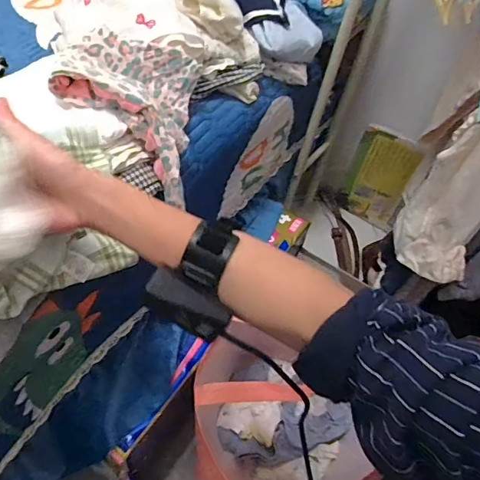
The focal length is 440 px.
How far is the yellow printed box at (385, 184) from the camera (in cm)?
110.1
